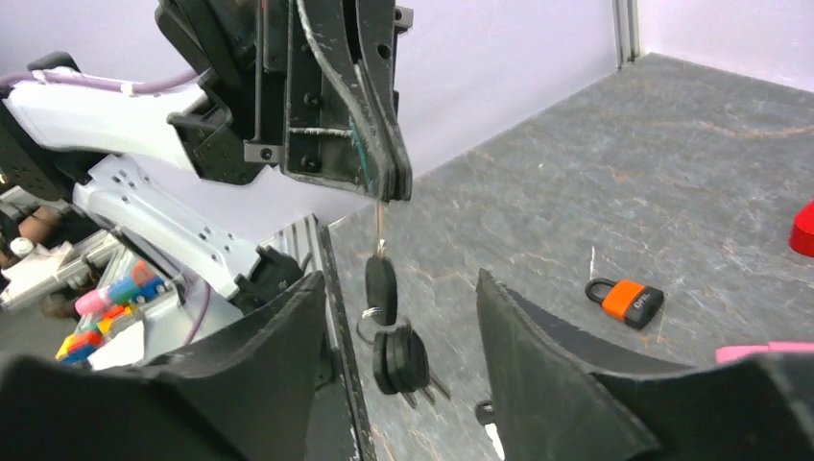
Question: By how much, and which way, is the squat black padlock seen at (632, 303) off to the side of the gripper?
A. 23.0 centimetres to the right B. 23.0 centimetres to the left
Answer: A.

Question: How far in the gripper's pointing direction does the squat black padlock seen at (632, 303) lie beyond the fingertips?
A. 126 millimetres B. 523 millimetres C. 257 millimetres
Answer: A.

